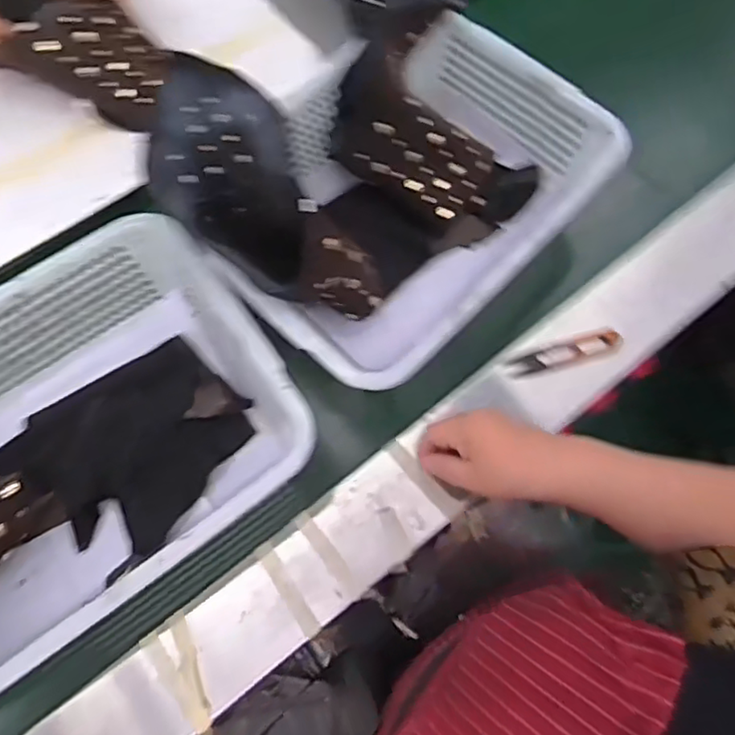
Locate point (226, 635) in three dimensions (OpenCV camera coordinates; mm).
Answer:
(-120, 227, 558)

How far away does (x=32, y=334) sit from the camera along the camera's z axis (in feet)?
2.04

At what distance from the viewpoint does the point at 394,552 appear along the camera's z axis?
570 mm

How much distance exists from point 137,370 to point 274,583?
0.25 meters

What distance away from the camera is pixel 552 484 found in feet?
1.54

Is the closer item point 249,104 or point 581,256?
point 249,104

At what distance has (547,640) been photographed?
304mm

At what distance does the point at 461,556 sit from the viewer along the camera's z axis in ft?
2.16

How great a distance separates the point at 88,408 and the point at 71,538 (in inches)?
4.75

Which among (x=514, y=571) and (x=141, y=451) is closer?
(x=141, y=451)

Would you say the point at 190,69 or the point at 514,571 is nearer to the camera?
the point at 190,69

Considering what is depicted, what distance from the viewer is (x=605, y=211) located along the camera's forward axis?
0.70 m

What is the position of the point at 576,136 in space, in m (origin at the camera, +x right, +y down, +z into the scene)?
(0.222, -0.246, 0.638)

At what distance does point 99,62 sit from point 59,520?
19.63 inches

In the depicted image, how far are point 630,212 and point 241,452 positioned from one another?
493mm

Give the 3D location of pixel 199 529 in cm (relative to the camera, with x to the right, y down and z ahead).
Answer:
(-13.3, 12.7, 51.5)

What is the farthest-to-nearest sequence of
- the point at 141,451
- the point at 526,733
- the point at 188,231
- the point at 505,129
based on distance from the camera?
the point at 505,129
the point at 141,451
the point at 188,231
the point at 526,733

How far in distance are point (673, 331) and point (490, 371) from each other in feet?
0.63

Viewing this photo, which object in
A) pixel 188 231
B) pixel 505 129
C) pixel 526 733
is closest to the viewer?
pixel 526 733

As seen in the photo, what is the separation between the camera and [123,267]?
2.049 ft

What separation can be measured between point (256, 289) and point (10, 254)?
0.32m

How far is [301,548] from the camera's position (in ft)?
1.87

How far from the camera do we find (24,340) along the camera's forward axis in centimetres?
62.2
